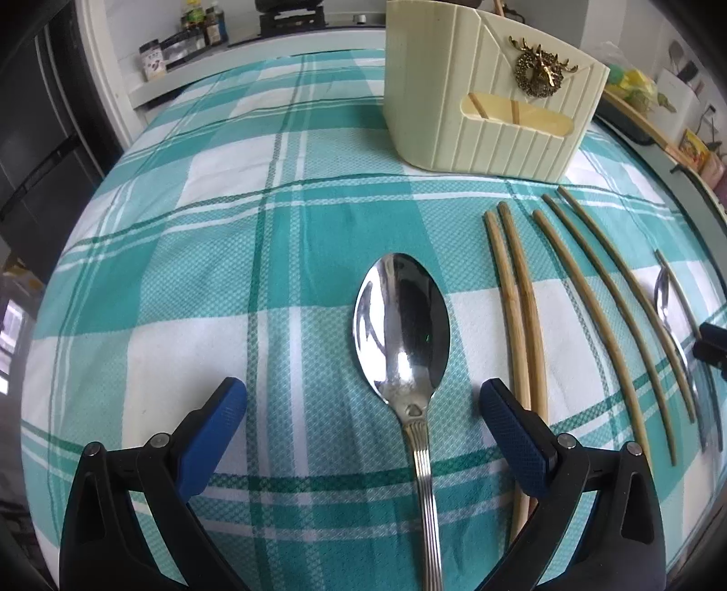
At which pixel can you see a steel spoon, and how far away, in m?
(402, 336), 0.113 m

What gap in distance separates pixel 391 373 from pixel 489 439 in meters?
0.052

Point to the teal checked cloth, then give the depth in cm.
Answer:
(226, 237), 15.3 cm

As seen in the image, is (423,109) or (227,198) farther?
(227,198)

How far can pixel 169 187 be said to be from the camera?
18.7cm

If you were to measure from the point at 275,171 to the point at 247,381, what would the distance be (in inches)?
5.93

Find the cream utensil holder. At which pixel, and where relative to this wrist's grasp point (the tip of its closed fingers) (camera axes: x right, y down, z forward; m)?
(486, 100), offset (0.079, -0.160, -0.001)

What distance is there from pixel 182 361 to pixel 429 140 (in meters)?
0.197

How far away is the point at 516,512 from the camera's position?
0.079 m

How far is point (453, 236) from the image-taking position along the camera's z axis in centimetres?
15.3

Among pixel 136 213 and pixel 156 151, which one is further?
pixel 156 151

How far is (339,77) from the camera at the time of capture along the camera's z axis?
0.313 m

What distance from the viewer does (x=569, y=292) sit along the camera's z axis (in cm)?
13.2

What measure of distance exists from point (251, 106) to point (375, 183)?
0.238 metres

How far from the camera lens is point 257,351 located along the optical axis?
119 millimetres

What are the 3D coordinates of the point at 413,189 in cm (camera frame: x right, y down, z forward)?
(3.4, -7.3, 17.1)

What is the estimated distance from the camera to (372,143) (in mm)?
202

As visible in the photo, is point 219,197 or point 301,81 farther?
point 301,81

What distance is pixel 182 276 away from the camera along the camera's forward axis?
0.141m

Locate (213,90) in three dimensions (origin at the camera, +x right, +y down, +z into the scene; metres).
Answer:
(-0.259, -0.370, 0.338)
